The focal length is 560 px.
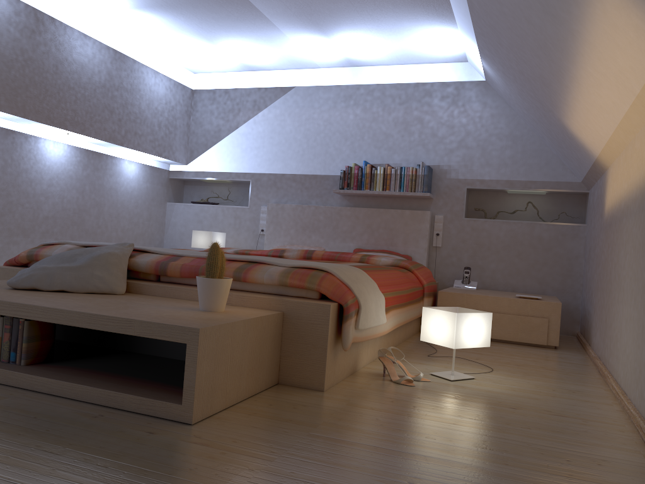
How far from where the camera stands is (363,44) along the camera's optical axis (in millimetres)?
4876

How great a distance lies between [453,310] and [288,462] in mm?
1617

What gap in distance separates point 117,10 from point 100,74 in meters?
0.58

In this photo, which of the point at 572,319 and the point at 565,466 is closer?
the point at 565,466

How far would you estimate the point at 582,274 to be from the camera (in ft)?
15.5

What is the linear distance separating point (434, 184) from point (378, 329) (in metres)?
2.69

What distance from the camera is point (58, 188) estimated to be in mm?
4772

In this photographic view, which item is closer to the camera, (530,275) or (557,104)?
(557,104)

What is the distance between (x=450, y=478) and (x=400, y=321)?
1.81 m

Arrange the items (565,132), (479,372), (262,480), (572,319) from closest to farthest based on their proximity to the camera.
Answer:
(262,480)
(479,372)
(565,132)
(572,319)

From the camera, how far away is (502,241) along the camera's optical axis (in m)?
4.95

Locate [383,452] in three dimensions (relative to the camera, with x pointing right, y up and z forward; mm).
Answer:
(180, -621, 1651)

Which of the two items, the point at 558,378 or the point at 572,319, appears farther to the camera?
the point at 572,319

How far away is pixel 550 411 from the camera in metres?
2.25

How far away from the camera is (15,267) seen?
297 cm

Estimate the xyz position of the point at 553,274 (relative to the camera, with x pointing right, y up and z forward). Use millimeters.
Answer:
(1989, -279, 4800)

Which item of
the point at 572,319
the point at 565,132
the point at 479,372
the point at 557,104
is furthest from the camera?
the point at 572,319

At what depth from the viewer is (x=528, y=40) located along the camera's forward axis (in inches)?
119

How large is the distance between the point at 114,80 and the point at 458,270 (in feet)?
11.6

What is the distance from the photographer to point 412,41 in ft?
15.5

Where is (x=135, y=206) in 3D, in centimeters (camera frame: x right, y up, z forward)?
(-191, 36, 571)

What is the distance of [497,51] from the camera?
383cm

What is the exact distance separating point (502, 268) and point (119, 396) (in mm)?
3845
